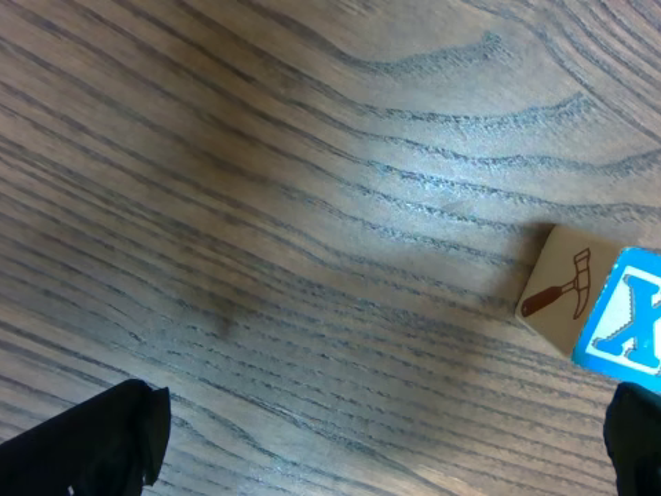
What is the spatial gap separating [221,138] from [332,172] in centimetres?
3.0

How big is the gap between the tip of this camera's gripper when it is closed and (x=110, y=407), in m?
0.050

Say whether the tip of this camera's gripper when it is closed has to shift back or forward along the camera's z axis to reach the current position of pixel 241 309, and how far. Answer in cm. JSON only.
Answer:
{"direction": "forward", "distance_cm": 3.2}

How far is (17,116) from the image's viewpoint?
0.376ft

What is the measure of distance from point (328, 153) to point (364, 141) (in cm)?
1.0

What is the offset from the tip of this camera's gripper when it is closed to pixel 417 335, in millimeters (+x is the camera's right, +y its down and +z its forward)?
(18, -8, 36)

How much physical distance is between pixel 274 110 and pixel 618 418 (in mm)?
104

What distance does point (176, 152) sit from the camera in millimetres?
118

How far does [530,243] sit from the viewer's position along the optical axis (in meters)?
0.127

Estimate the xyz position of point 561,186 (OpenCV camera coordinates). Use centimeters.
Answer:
(6.7, -1.8, 12.3)

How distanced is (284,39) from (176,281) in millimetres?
69

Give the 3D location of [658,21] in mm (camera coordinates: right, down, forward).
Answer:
(91, -63, 115)

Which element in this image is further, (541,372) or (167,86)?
(541,372)

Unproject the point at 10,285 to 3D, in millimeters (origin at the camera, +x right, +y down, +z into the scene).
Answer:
(-83, 10, 123)

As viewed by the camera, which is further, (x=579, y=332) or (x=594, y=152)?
(x=594, y=152)

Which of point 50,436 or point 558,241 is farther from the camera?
point 558,241

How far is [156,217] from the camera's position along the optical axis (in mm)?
121

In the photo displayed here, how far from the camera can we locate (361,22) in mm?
113

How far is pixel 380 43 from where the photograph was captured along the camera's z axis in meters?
0.114

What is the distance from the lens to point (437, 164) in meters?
0.121

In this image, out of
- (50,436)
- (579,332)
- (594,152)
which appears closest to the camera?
(50,436)

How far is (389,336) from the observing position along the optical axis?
0.130 m

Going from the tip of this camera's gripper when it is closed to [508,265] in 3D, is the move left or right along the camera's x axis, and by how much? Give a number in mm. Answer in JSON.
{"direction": "right", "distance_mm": 45}

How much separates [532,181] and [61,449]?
0.123 meters

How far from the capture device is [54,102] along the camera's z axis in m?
0.114

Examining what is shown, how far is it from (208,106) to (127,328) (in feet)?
0.208

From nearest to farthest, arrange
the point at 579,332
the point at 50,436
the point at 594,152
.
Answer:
the point at 50,436, the point at 579,332, the point at 594,152
